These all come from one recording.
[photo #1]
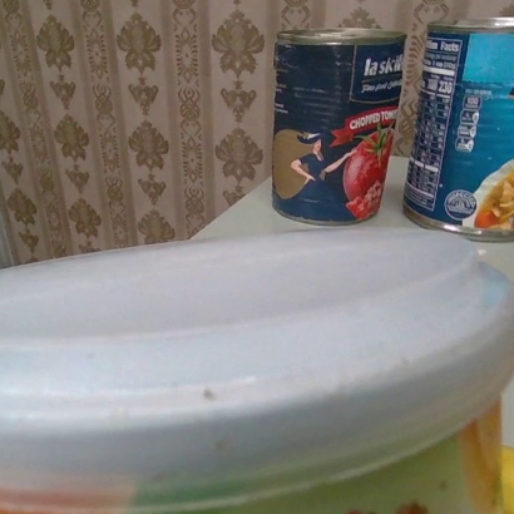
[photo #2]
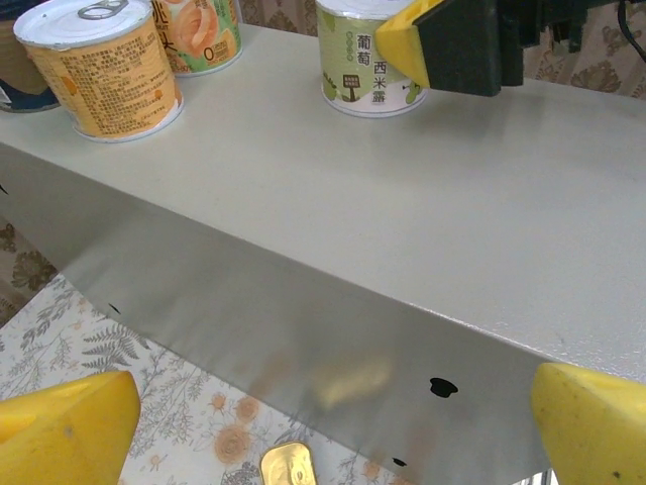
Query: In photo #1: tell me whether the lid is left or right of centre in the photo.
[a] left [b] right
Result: b
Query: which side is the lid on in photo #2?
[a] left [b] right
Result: a
